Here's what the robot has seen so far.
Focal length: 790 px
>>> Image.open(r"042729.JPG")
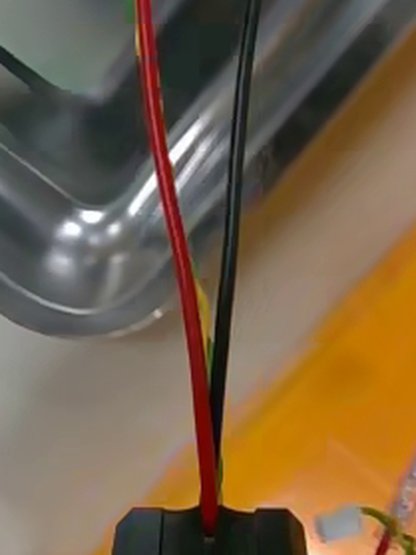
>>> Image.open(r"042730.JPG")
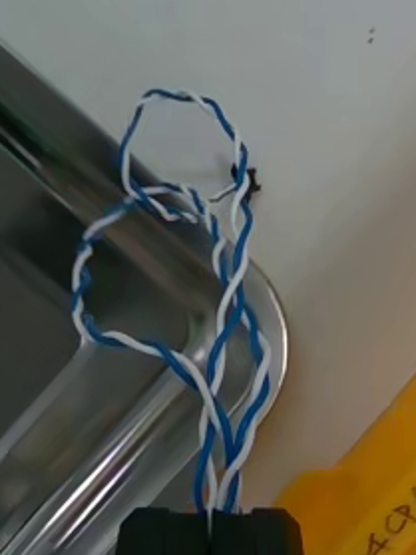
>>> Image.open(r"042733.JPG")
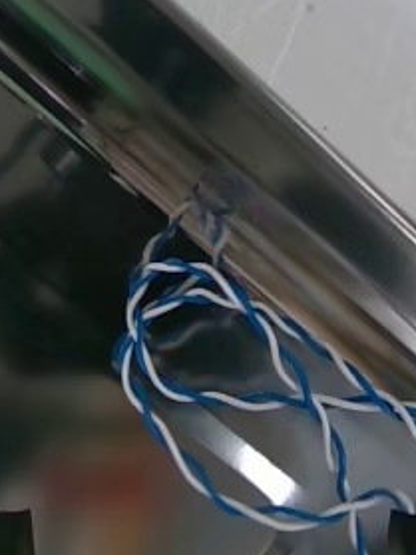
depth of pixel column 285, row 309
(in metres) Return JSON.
{"estimate_m": 0.150}
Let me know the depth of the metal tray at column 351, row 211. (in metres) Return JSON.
{"estimate_m": 0.116}
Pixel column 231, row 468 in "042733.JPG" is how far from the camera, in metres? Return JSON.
{"estimate_m": 0.162}
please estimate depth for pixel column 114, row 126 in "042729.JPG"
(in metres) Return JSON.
{"estimate_m": 0.239}
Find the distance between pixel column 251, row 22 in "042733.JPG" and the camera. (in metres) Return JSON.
{"estimate_m": 0.136}
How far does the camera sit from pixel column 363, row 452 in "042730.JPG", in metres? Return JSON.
{"estimate_m": 0.300}
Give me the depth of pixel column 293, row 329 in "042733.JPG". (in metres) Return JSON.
{"estimate_m": 0.152}
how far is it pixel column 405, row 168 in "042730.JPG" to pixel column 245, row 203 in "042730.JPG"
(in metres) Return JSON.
{"estimate_m": 0.062}
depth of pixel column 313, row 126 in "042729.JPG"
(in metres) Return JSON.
{"estimate_m": 0.203}
